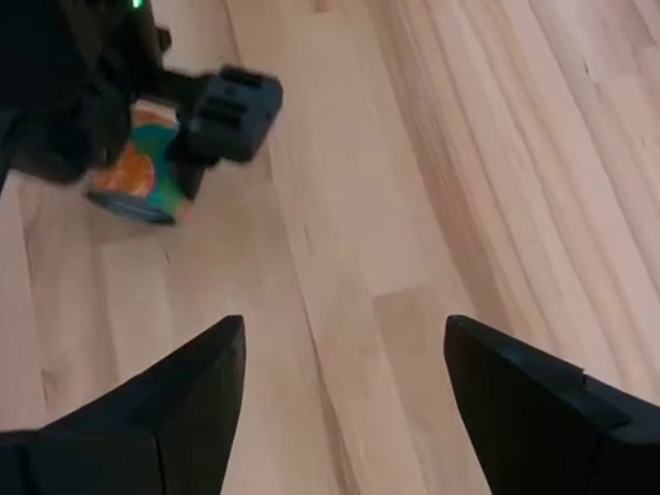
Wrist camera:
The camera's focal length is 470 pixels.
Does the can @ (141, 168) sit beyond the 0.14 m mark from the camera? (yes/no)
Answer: Yes.
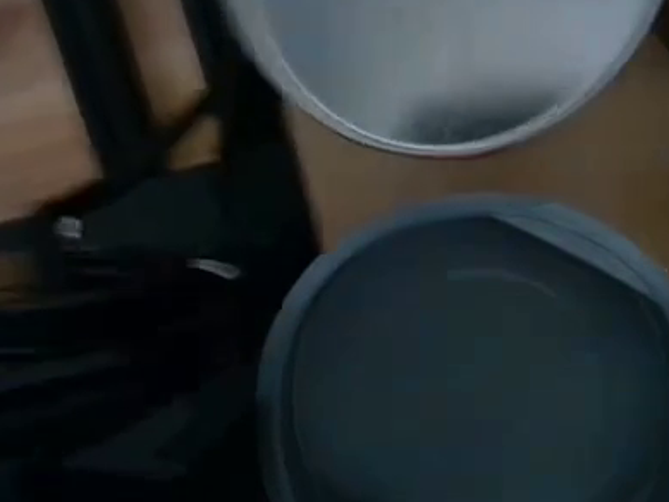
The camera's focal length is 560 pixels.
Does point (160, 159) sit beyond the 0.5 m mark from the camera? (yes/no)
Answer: No.
